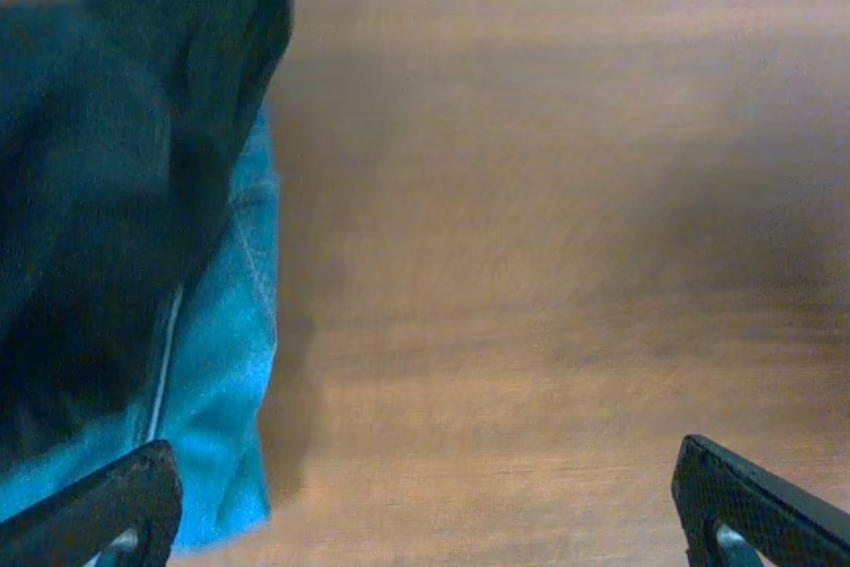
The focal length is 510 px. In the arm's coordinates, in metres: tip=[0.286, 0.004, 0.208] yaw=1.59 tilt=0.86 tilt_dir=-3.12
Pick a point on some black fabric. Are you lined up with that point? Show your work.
Black fabric: at (95, 95)
Where the gripper would land, going straight down: (429, 490)
Error right in the picture ~ -0.129 m
Error up in the picture ~ 0.137 m
Picture right, in the arm's axes = (cos(yaw), sin(yaw)) = (cos(1.59), sin(1.59)) = (-0.019, 1.000)
Picture up, in the arm's axes = (-sin(yaw), cos(yaw)) = (-1.000, -0.019)
Move = error right * picture right + error up * picture up = -0.129 * (-0.019, 1.000) + 0.137 * (-1.000, -0.019) = (-0.135, -0.132) m
Goal = tip + move = (0.286, 0.004) + (-0.135, -0.132) = (0.151, -0.128) m
Distance to move = sqrt((-0.135)**2 + (-0.132)**2) = 0.189 m
Lined up (within 0.02 m)? 0.189 >= 0.02, so no
